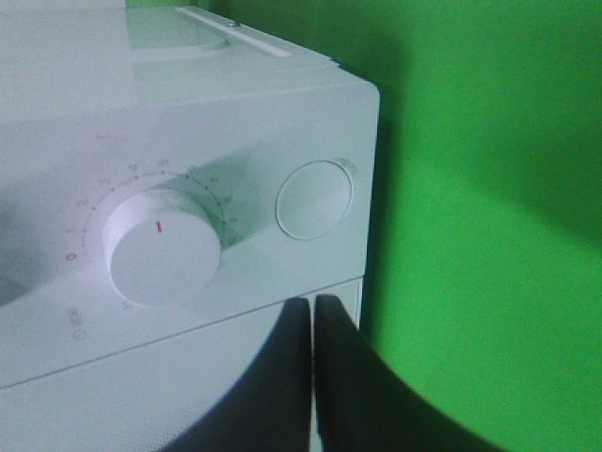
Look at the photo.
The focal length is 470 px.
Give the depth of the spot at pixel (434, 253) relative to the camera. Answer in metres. roughly 0.196 metres
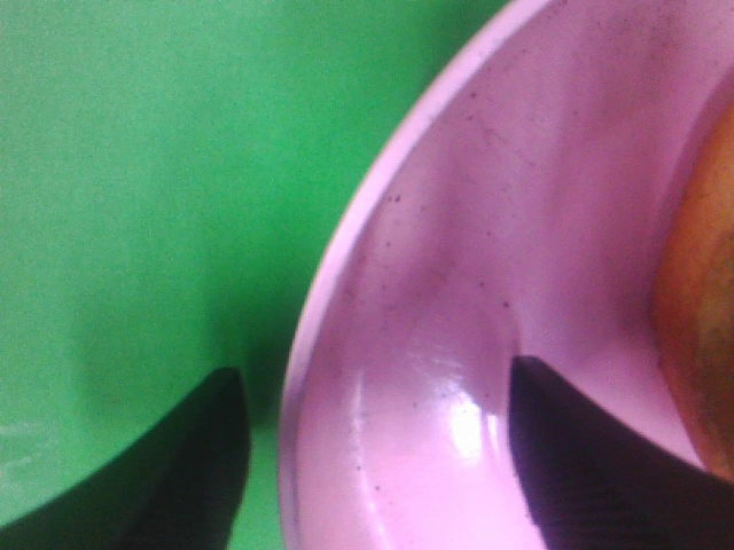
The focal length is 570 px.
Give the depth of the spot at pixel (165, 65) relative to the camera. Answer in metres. roughly 0.108 metres
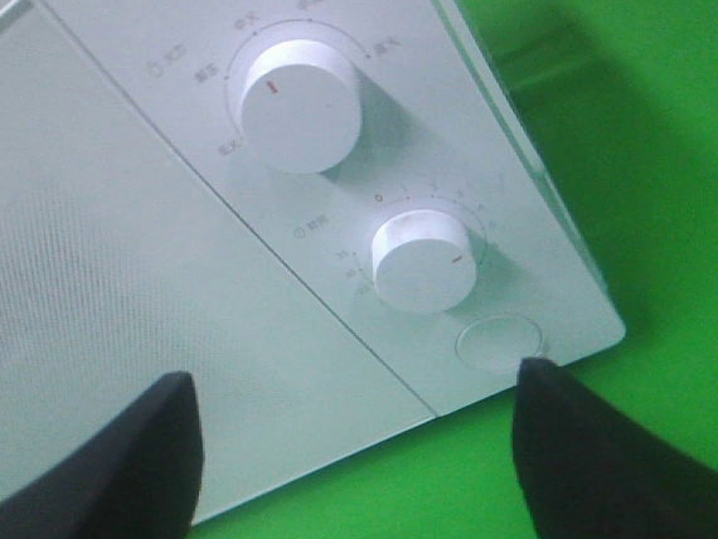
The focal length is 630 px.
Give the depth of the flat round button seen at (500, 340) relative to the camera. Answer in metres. roughly 0.261 metres
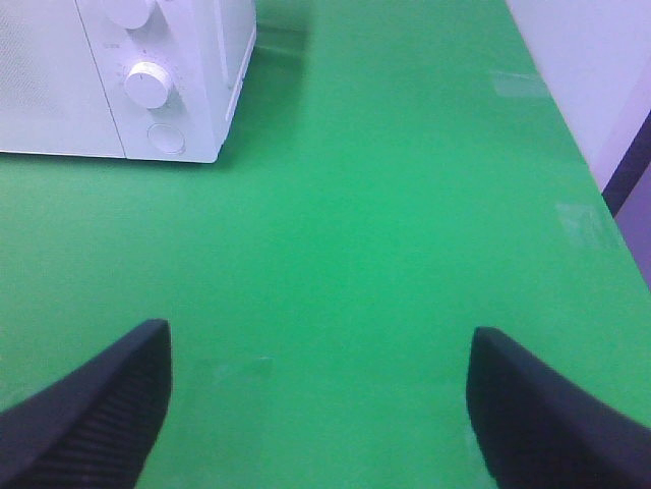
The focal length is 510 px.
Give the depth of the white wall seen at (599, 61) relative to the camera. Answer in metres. roughly 0.560 metres
